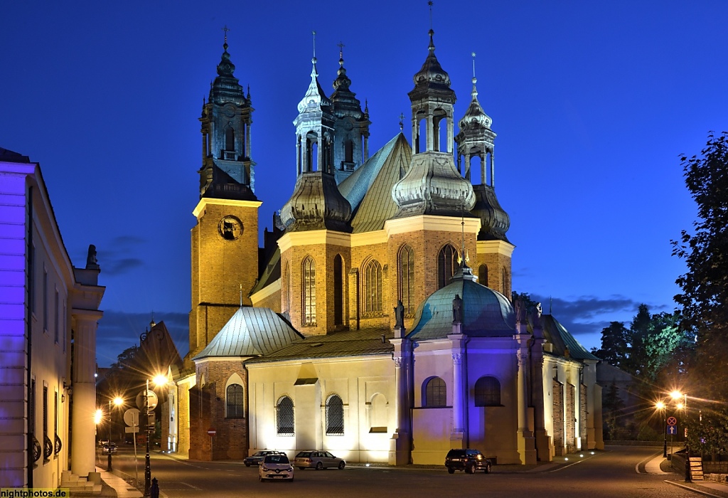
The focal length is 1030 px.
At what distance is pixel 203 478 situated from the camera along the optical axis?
41.4m

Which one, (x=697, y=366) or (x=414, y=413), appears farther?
(x=414, y=413)

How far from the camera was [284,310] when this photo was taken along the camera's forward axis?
216ft

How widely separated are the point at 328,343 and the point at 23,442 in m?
41.4

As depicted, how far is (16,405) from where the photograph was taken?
61.6 feet

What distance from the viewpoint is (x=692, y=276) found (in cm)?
2703

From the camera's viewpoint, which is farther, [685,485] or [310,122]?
[310,122]

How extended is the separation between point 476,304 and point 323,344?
35.3 feet

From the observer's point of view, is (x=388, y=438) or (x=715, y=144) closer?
(x=715, y=144)

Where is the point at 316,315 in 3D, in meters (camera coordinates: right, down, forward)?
(-2.95, 4.08, 63.38)

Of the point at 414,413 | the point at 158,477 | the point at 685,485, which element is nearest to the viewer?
the point at 685,485

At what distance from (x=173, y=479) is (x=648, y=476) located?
19.1 meters

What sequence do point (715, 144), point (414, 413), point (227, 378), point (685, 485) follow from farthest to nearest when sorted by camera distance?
point (227, 378), point (414, 413), point (685, 485), point (715, 144)

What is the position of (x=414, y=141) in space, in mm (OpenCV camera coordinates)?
(2958, -6267, 60062)

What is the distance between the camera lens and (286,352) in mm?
60219

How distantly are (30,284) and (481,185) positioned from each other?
49.2 meters

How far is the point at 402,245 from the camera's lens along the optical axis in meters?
59.5

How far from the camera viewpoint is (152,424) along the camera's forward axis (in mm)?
37250

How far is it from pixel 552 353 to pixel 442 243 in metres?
8.83

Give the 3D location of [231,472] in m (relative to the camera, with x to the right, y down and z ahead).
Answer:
(-6.09, 10.24, 47.44)

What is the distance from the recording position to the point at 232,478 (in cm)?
4188

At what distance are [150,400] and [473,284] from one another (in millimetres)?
25812

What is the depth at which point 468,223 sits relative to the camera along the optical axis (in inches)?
2339
